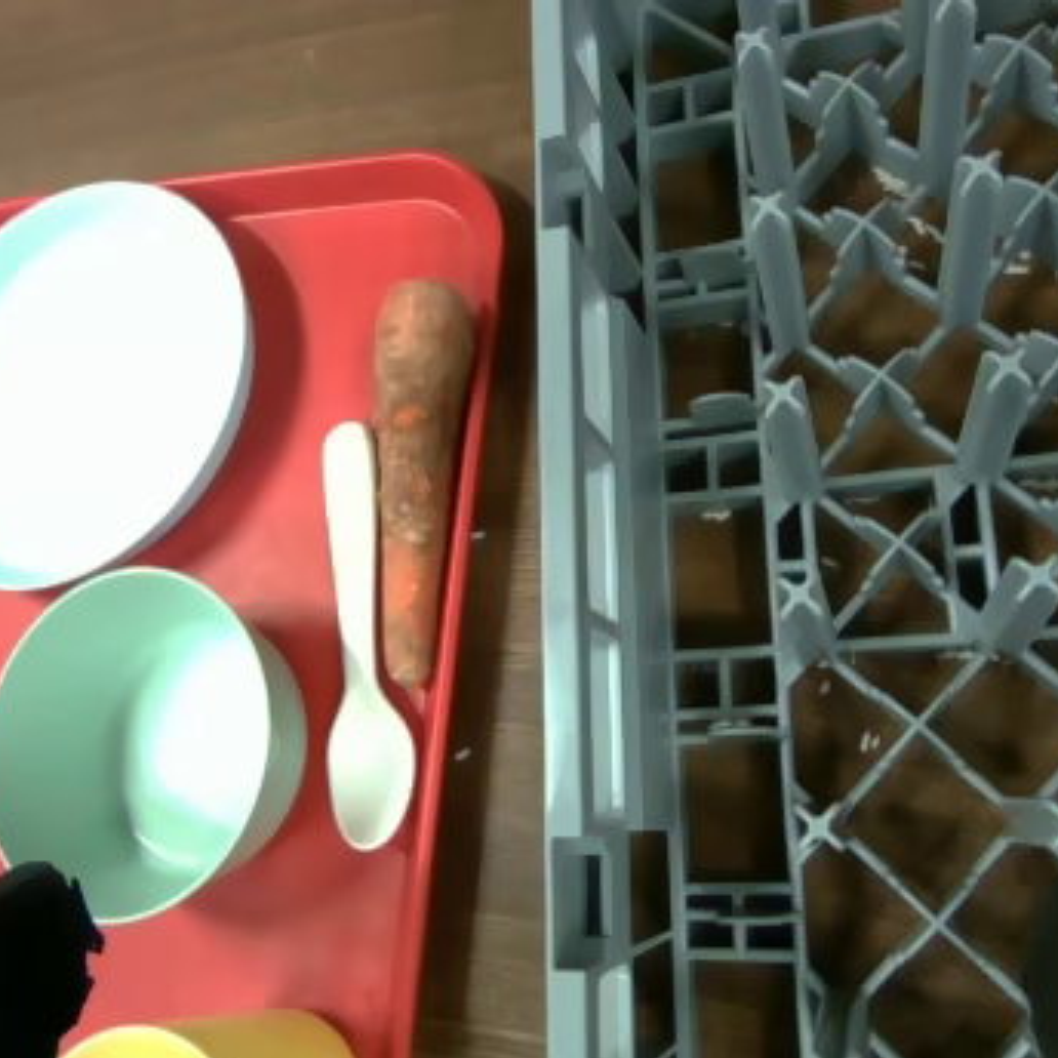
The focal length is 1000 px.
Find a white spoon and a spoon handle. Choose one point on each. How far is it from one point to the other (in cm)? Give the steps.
White spoon: pixel (370, 751), depth ≈ 34.8 cm
Spoon handle: pixel (346, 450), depth ≈ 38.2 cm
Gap across the image ≈ 11.0 cm
Depth gap = 38.2 - 34.8 = 3.4 cm
Distance = sqrt(gap across the image^2 + depth gap^2) = sqrt(11.0^2 + 3.4^2) = 11.5 cm
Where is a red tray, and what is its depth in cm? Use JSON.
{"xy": [296, 936], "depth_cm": 35.0}
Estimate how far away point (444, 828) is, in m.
0.342
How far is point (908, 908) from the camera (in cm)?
28.9
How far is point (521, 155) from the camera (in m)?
0.401
